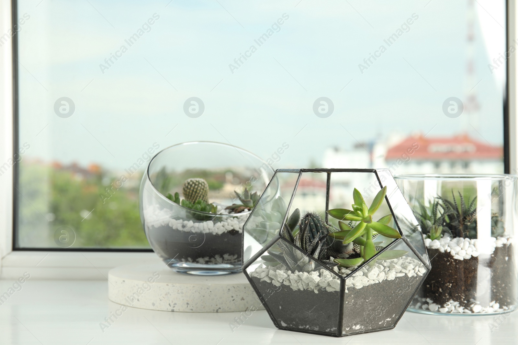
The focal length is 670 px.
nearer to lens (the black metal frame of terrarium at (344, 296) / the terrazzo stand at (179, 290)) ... The black metal frame of terrarium
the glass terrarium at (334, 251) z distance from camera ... 666mm
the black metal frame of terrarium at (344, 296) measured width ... 173mm
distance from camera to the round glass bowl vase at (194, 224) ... 762mm
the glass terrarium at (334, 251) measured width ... 186mm
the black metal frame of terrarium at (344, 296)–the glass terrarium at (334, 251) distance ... 54mm
